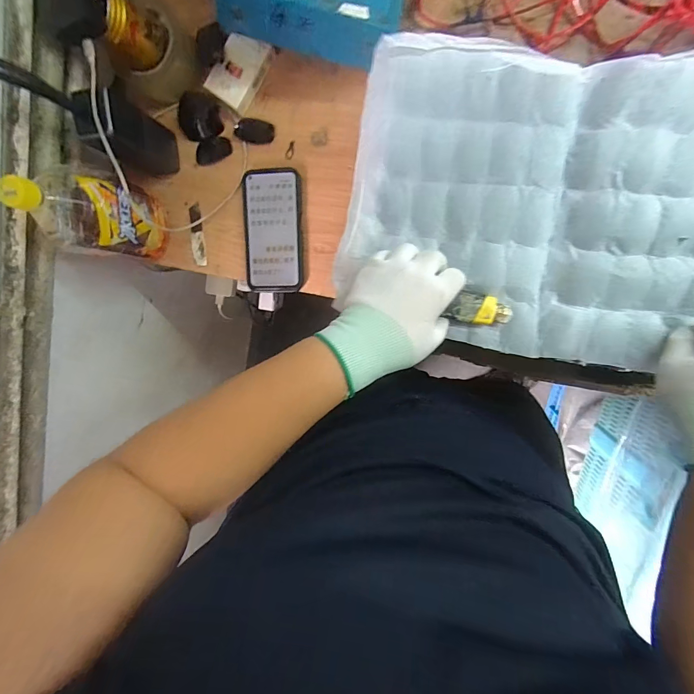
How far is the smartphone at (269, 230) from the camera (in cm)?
51.5
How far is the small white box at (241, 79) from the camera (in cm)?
48.3
